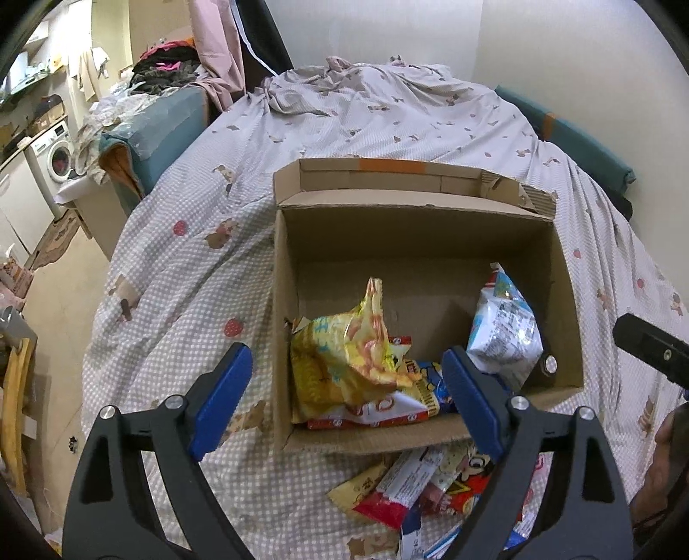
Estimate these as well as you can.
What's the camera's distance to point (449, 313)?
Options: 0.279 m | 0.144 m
0.279 m
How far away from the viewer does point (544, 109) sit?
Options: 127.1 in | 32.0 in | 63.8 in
32.0 in
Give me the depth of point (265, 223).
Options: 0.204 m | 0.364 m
0.364 m
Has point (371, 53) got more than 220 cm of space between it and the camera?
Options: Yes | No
No
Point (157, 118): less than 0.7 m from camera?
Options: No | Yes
Yes
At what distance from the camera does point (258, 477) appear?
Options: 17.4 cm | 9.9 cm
17.4 cm
